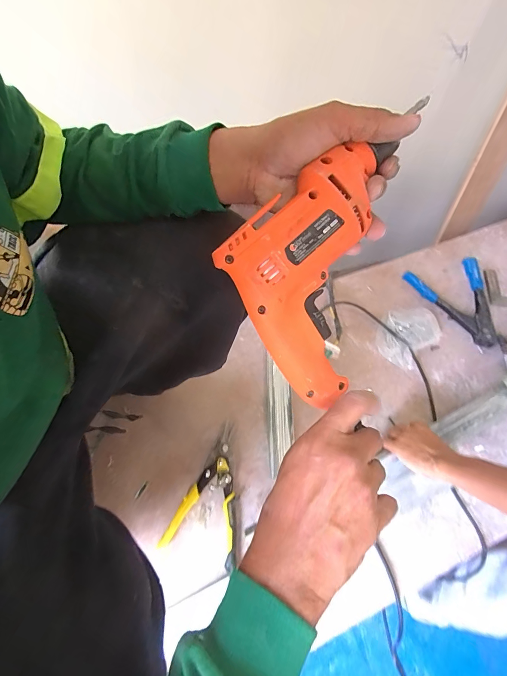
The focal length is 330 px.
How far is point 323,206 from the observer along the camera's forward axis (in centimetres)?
26.6

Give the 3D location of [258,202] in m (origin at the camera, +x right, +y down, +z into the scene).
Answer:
(0.004, -0.128, 0.309)

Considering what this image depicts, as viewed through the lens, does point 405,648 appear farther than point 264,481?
Yes

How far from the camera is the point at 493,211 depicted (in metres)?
1.588

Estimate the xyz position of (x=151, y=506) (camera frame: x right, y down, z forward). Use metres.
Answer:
(-0.183, 0.304, 0.593)

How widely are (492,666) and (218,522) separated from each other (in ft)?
3.653

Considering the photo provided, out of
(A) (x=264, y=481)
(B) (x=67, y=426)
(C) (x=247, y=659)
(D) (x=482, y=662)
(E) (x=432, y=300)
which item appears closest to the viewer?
(C) (x=247, y=659)

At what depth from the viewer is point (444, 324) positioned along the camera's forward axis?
74.6cm

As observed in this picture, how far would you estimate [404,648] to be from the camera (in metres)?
1.043

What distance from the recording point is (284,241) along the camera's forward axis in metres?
0.263

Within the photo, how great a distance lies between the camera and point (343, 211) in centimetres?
26.8

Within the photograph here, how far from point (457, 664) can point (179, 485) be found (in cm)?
112.5

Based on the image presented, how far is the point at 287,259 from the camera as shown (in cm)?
26.6

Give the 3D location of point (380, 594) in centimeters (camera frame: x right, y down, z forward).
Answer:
(21.0, 42.5, 54.4)

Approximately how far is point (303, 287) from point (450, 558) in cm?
60.5

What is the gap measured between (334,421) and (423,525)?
49.0 centimetres

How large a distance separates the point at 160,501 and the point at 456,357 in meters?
0.679

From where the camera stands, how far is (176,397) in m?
0.686

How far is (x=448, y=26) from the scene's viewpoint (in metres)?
0.775

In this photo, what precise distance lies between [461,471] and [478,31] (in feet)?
3.225

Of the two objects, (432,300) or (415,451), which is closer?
(415,451)

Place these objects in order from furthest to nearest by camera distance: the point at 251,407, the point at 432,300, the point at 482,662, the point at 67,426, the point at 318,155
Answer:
the point at 482,662, the point at 432,300, the point at 251,407, the point at 67,426, the point at 318,155

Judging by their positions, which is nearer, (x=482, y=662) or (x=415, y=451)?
(x=415, y=451)
